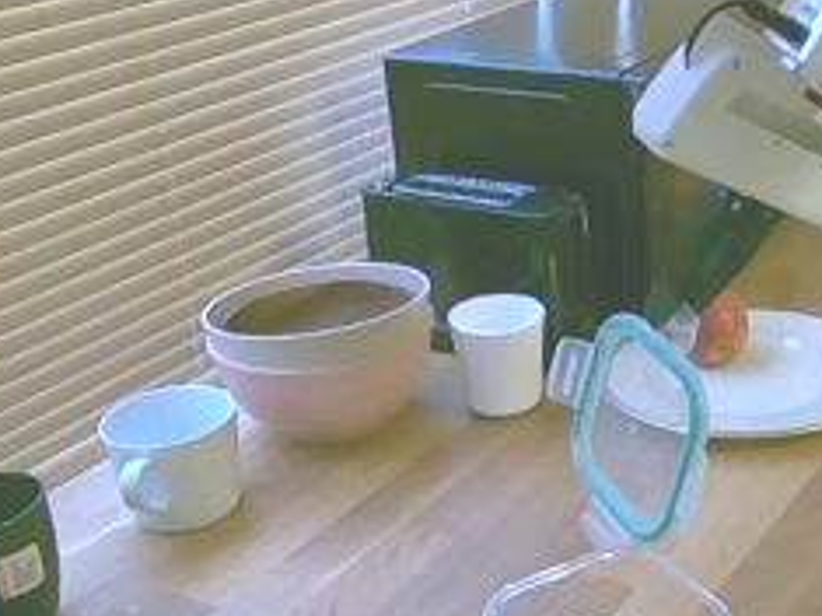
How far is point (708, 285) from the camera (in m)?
0.84
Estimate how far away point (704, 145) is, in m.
0.76
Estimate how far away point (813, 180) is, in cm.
81.7
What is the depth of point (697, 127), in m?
0.75
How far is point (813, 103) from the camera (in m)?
0.77
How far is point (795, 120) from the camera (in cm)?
78.5
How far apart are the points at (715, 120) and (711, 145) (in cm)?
1.5
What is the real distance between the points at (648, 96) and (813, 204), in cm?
13.6
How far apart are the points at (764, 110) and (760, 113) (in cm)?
0.3
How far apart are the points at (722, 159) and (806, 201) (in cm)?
7.8
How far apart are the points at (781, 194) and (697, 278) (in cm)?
7.0
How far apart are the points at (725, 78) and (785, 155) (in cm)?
7.6
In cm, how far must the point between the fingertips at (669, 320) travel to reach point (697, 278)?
3.8
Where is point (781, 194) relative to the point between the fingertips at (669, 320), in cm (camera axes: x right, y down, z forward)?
6.3, -7.1, -4.5
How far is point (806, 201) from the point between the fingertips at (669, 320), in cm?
11.0
